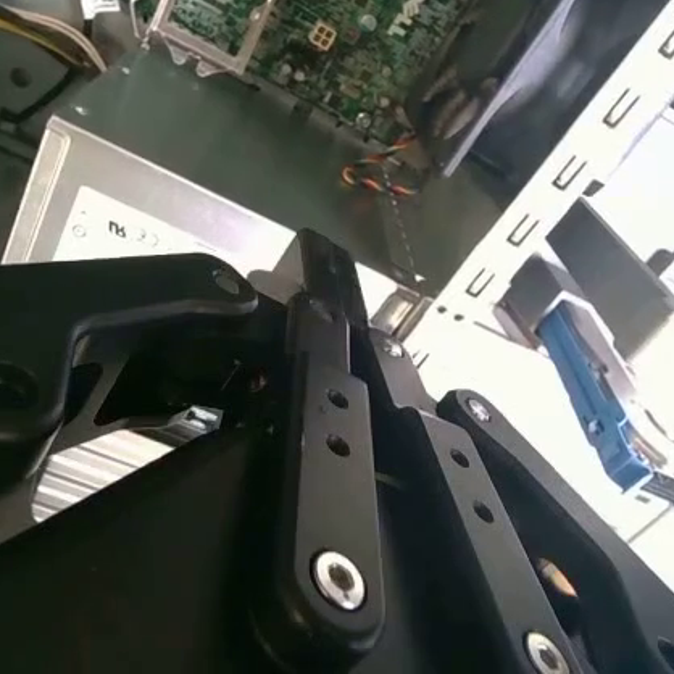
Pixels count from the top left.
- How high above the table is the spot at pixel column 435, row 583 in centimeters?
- Its height is 30.1 cm.
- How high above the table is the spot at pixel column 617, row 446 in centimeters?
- It's 14.2 cm up.
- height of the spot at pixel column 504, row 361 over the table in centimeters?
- Its height is 0.0 cm.
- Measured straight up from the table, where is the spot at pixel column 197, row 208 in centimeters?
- Its height is 15.0 cm.
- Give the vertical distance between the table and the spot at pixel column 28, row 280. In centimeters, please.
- It's 27.2 cm up.
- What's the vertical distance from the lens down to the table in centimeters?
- It's 34.4 cm up.
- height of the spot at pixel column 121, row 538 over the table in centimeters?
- Its height is 30.5 cm.
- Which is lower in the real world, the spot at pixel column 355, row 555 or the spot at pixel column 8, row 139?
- It's the spot at pixel column 8, row 139.
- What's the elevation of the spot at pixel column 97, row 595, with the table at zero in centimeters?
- It's 31.2 cm up.
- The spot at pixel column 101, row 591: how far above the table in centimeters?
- Its height is 31.2 cm.
